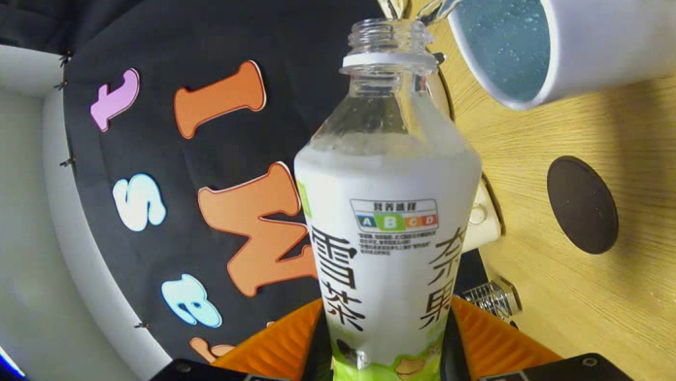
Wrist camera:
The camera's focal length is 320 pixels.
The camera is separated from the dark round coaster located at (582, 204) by 21.3 cm.
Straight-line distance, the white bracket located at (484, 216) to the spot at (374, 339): 38.0 cm.
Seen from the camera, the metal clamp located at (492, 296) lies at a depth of 49.8 cm.
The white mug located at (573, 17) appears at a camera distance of 5.5 cm.
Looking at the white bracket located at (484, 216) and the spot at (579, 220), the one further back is the white bracket located at (484, 216).
